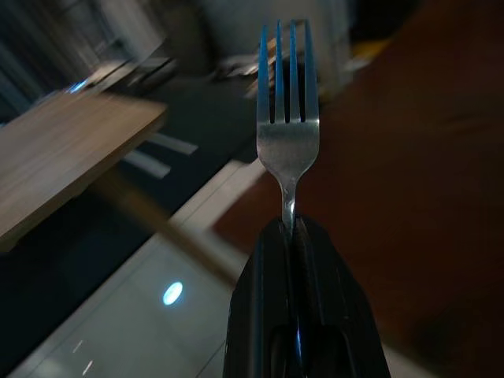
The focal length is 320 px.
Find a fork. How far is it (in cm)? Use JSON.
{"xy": [287, 145], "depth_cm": 11.9}
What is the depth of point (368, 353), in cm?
6.3
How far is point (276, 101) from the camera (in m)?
0.13
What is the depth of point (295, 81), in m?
0.13
